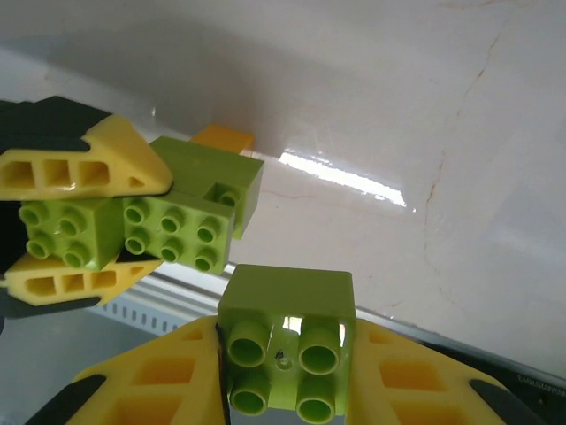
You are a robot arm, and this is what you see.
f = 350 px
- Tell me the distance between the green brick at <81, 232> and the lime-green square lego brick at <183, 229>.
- Approximately 39 millimetres
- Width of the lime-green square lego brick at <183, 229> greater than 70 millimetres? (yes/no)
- No
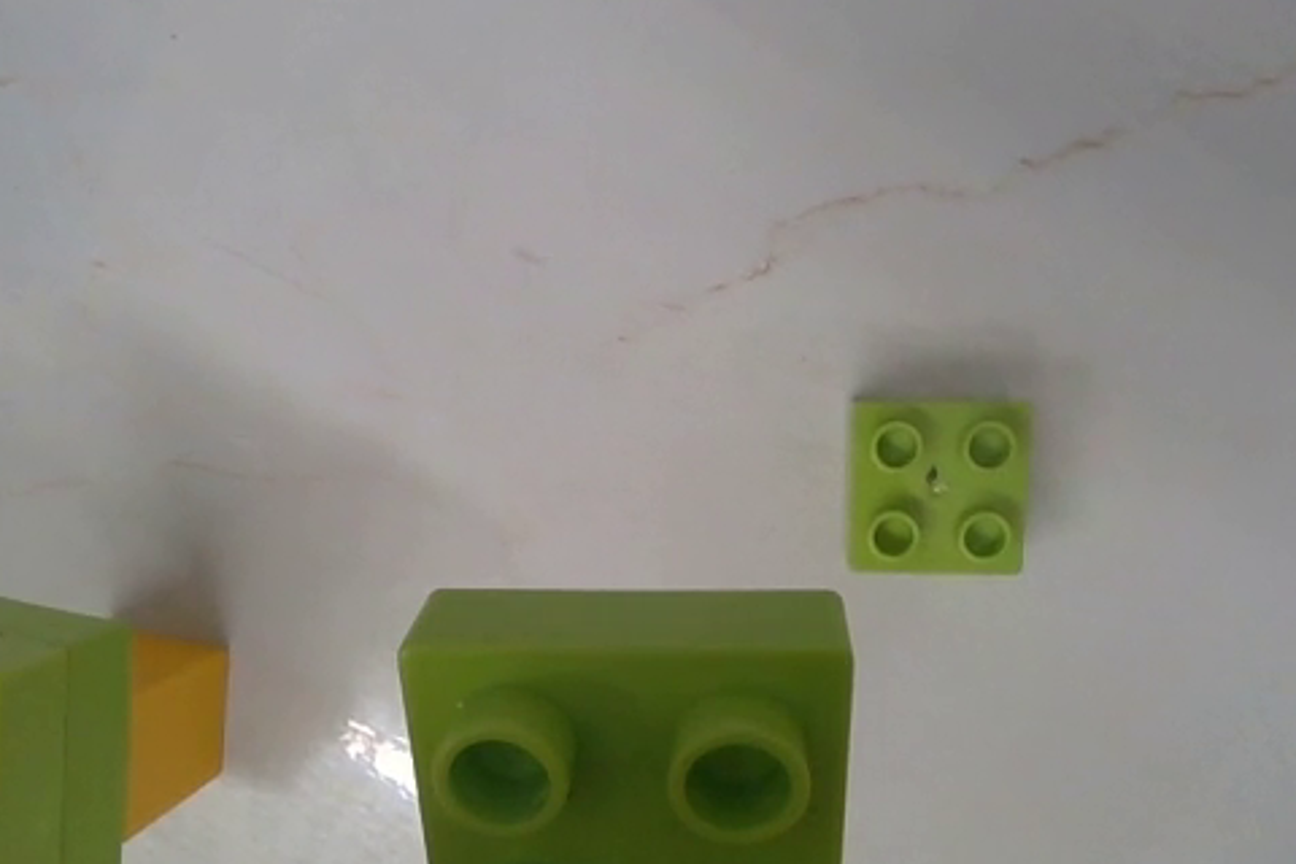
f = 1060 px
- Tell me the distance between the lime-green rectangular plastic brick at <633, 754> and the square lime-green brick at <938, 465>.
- Approximately 132 millimetres
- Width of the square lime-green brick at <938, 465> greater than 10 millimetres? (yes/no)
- Yes
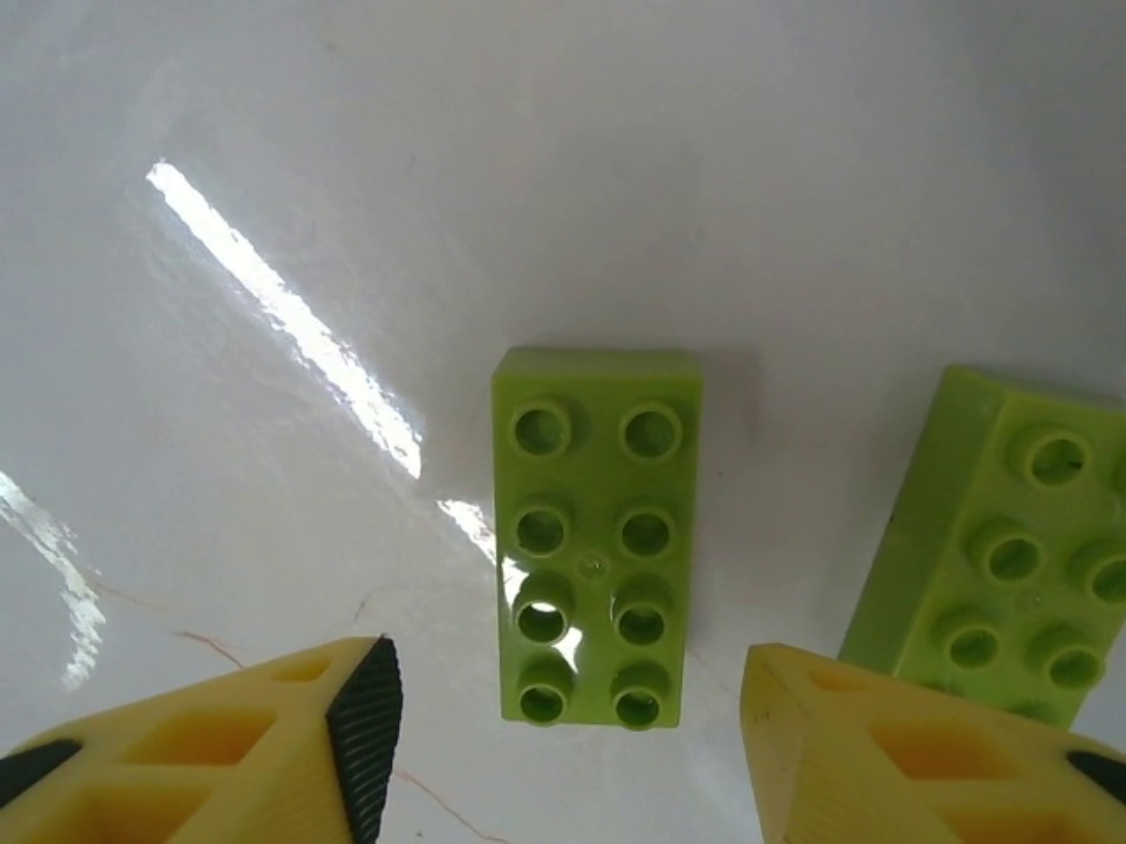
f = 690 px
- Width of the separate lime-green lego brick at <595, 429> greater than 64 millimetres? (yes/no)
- No
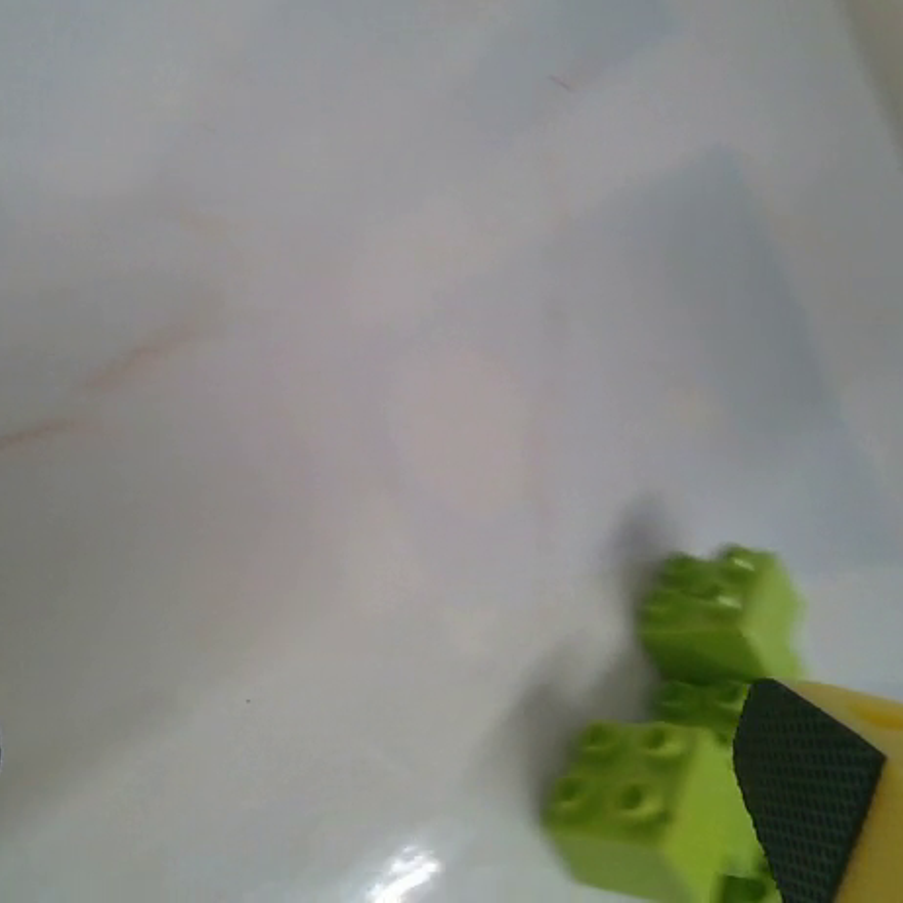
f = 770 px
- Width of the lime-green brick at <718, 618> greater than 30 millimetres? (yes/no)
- Yes
